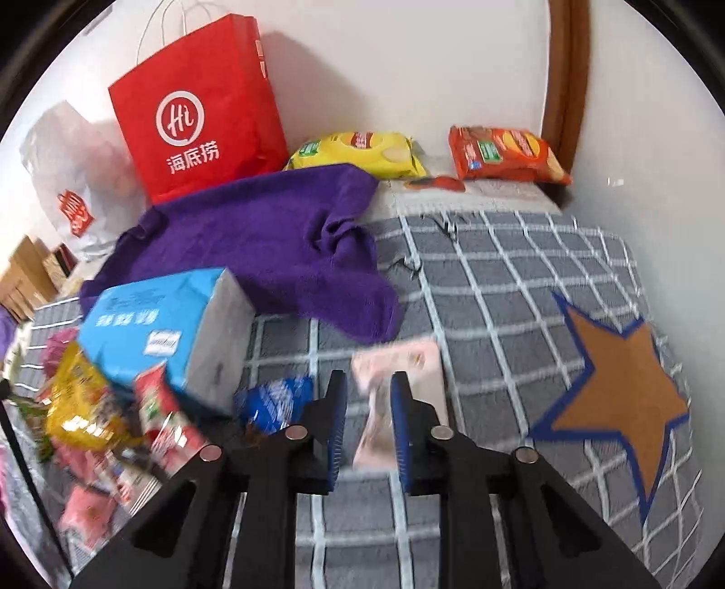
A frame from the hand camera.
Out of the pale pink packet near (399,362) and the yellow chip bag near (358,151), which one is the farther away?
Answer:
the yellow chip bag
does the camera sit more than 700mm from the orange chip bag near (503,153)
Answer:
nope
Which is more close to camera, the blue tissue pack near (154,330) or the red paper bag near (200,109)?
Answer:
the blue tissue pack
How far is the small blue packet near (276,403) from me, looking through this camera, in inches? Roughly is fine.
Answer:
~6in
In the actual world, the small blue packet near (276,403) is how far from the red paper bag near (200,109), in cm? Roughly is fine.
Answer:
~36cm
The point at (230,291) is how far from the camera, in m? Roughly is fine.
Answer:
~0.17m
